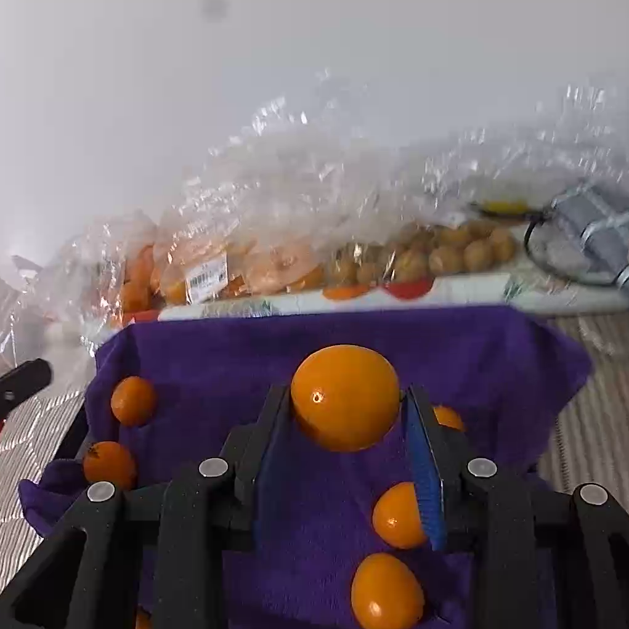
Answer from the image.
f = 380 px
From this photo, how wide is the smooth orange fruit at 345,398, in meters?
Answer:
It's about 0.033 meters across.
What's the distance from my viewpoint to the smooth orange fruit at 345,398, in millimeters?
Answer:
Approximately 104 millimeters.
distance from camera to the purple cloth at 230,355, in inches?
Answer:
Around 11.0 inches.
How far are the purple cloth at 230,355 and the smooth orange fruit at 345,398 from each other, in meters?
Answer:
Just about 0.198 meters.
